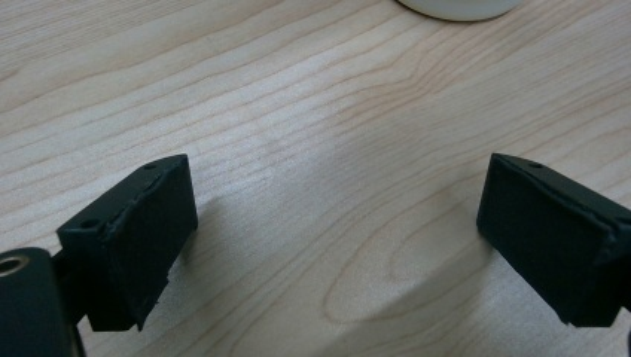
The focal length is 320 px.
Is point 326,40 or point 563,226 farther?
point 326,40

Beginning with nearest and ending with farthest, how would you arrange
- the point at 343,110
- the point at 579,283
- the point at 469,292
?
1. the point at 579,283
2. the point at 469,292
3. the point at 343,110

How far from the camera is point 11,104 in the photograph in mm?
114

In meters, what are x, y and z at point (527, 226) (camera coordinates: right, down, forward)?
(0.048, 0.011, 0.072)

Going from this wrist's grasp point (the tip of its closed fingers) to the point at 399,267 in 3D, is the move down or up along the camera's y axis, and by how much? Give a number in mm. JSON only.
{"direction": "down", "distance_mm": 24}

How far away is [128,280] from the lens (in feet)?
0.201

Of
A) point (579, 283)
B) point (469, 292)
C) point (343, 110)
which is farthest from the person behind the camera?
point (343, 110)

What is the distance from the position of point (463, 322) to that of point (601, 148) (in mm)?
81

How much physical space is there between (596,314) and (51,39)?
18.8cm

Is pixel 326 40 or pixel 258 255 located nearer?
pixel 258 255

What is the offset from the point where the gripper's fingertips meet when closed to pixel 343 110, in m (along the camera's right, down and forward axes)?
(0.000, -0.026, 0.004)

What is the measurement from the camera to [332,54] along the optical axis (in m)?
0.125

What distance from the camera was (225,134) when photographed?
0.365 ft

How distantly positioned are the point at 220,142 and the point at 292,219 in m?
0.037

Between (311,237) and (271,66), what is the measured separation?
6.7cm

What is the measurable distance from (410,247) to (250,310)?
50 millimetres

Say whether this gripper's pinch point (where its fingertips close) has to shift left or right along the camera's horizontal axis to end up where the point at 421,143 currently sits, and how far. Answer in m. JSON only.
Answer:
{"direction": "right", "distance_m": 0.027}

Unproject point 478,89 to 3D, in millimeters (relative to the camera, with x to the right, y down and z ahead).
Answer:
(61, -33, 120)

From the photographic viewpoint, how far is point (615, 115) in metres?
0.117

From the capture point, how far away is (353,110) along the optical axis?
4.55 inches

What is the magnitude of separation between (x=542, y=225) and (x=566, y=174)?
0.054 meters

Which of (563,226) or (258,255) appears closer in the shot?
(563,226)

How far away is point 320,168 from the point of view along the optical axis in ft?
0.351

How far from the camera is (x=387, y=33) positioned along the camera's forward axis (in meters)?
0.129

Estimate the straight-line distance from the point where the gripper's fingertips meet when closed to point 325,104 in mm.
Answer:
30

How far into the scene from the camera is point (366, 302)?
9.1 centimetres

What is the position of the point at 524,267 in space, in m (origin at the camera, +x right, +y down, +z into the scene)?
(0.048, 0.020, 0.074)
